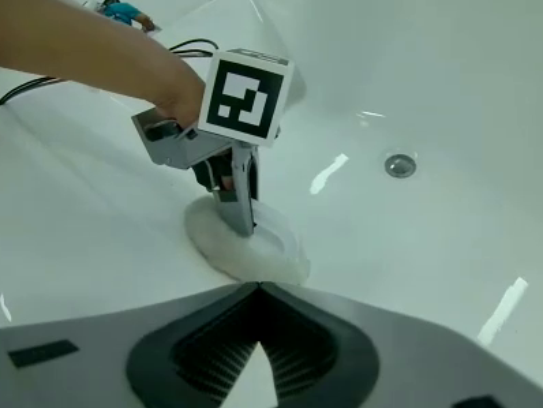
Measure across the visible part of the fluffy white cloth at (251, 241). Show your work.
Real size ≈ 13.7 cm
Endpoints: (188, 234), (300, 247)
Size in pixels = √((300 − 188)² + (247 − 234)²) = 113 px
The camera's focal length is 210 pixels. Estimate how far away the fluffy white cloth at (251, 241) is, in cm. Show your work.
Distance from the camera = focal length × real size ÷ size in pixels = 210 × 13.7 ÷ 113 = 25.5 cm
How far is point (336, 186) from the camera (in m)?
0.434
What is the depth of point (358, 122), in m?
0.521
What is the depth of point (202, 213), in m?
0.236
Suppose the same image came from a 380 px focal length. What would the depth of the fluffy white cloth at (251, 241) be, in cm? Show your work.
Distance from the camera = focal length × real size ÷ size in pixels = 380 × 13.7 ÷ 113 = 46.1 cm
